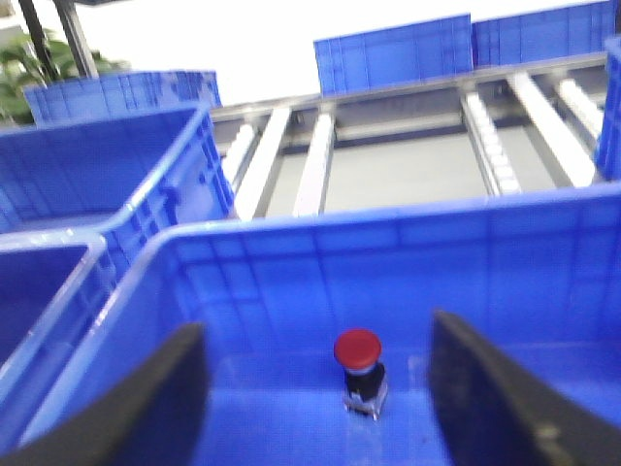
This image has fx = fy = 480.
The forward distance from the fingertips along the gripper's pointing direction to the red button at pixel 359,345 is 9 inches.
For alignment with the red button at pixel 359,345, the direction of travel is right.
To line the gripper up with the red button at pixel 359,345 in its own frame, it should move 1 inch to the right and 6 inches down.
